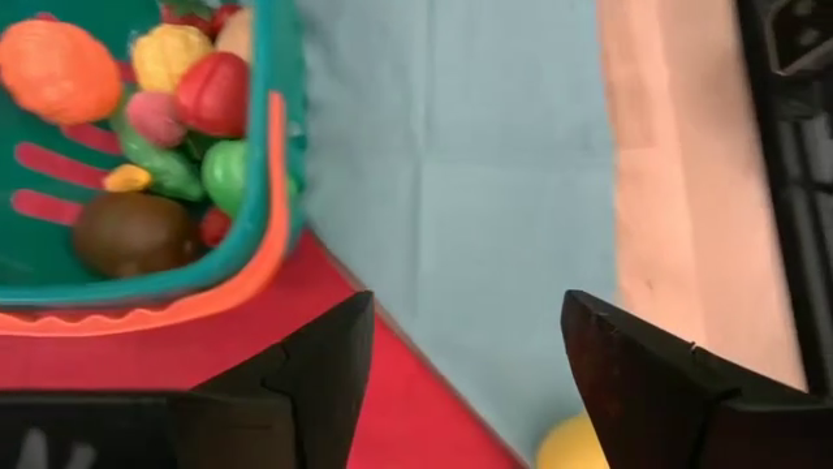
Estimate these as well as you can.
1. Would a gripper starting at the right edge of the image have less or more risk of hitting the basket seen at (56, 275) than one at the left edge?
Less.
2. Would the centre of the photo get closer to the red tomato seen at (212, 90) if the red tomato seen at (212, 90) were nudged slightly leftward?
No.
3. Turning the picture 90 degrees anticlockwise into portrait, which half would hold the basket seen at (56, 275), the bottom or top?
Bottom.
